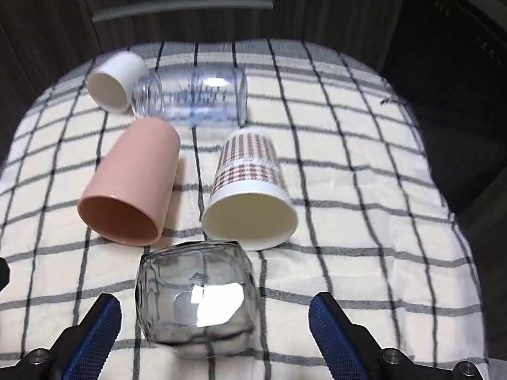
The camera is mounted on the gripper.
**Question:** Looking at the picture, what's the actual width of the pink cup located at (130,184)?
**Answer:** 0.065 m

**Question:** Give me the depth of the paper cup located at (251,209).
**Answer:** 0.212 m

